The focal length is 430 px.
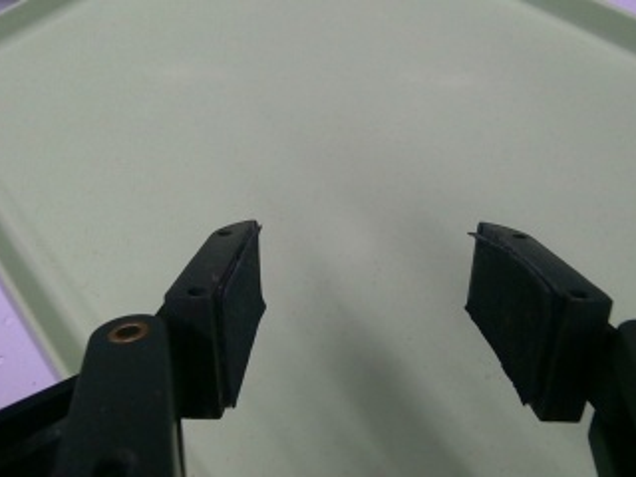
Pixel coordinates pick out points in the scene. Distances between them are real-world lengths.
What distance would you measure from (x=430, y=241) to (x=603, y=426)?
0.101 meters

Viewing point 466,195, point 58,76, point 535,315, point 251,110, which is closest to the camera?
point 535,315

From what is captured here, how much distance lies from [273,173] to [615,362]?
5.62 inches

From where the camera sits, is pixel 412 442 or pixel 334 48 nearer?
pixel 412 442

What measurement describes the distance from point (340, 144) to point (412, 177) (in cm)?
3.5

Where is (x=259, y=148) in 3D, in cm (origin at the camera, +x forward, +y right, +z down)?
(19.1, -2.6, -4.0)

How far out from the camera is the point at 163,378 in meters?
0.060

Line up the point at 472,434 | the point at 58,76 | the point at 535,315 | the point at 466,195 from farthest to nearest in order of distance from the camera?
the point at 58,76
the point at 466,195
the point at 472,434
the point at 535,315

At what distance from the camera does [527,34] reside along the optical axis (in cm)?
20.6

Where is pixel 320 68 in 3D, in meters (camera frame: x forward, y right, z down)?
(0.209, 0.002, -0.082)

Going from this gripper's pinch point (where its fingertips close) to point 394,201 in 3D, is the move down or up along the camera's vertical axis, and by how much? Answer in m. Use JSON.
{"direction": "up", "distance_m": 0.021}

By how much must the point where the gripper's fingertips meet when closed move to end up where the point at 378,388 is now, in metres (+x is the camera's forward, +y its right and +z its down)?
(0.029, 0.008, 0.043)

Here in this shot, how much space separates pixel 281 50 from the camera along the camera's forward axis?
217mm

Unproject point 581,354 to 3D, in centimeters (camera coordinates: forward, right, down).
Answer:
(7.1, 4.4, 2.0)

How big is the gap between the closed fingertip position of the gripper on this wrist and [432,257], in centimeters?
5.7

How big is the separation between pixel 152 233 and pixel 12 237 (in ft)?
0.196

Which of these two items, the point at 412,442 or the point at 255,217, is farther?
the point at 255,217

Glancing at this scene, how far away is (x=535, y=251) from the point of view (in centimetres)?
8.4

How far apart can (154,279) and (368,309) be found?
0.082m

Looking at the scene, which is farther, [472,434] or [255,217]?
[255,217]

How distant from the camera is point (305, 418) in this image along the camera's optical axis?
140 mm

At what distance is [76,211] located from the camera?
18.4cm

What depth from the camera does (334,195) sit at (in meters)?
0.176

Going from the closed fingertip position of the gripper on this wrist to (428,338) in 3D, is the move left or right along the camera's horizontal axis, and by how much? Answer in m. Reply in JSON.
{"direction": "right", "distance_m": 0.026}

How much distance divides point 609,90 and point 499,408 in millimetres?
148

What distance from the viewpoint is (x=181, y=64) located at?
21.9 centimetres

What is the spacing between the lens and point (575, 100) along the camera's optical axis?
0.185 meters
